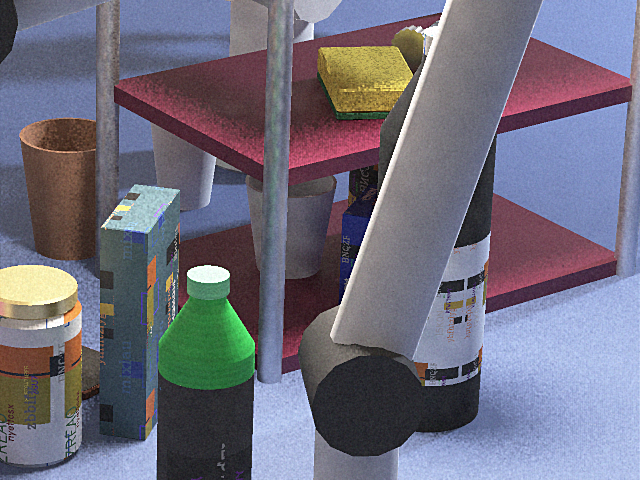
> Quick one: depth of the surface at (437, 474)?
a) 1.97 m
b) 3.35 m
a
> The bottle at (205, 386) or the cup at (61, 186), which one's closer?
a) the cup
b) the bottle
b
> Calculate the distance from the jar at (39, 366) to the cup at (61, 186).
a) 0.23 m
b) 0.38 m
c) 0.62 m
b
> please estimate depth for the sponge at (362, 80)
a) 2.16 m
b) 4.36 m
a
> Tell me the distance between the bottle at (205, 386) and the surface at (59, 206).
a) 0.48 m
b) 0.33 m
a
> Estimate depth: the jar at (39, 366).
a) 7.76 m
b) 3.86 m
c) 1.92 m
c
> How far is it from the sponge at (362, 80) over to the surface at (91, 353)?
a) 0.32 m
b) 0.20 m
a
